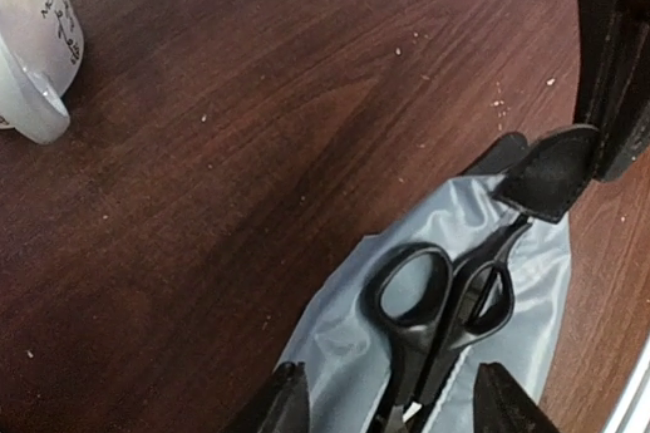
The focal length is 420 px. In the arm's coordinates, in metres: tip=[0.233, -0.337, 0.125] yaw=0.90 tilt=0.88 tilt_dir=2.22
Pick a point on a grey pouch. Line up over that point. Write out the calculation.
Grey pouch: pixel (341, 348)
Spot straight below the gripper: (363, 375)
Gap right in the picture ≈ -0.008 m
Gap up in the picture ≈ 0.009 m
Picture right, in the arm's axes = (cos(yaw), sin(yaw)) = (cos(0.90), sin(0.90)) = (0.622, 0.783)
Picture up, in the arm's axes = (-sin(yaw), cos(yaw)) = (-0.783, 0.622)
Move = gap right × picture right + gap up × picture up = -0.008 × (0.622, 0.783) + 0.009 × (-0.783, 0.622) = (-0.012, -0.001) m
Target = tip + move = (0.233, -0.337) + (-0.012, -0.001) = (0.221, -0.338) m
Distance to move = √((-0.012)² + (-0.001)²) = 0.012 m
Lined up already (within 0.02 m)? 0.012 < 0.02, so yes
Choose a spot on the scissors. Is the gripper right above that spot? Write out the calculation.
Scissors: pixel (467, 303)
Spot straight below the gripper: (363, 375)
Gap right in the picture ≈ 0.033 m
Gap up in the picture ≈ 0.023 m
Picture right, in the arm's axes = (cos(yaw), sin(yaw)) = (cos(0.90), sin(0.90)) = (0.622, 0.783)
Picture up, in the arm's axes = (-sin(yaw), cos(yaw)) = (-0.783, 0.622)
Move = gap right × picture right + gap up × picture up = 0.033 × (0.622, 0.783) + 0.023 × (-0.783, 0.622) = (0.003, 0.040) m
Target = tip + move = (0.233, -0.337) + (0.003, 0.040) = (0.236, -0.297) m
Distance to move = √(0.003² + 0.040²) = 0.040 m
Lined up (within 0.02 m)? 0.040 ≥ 0.02, so no
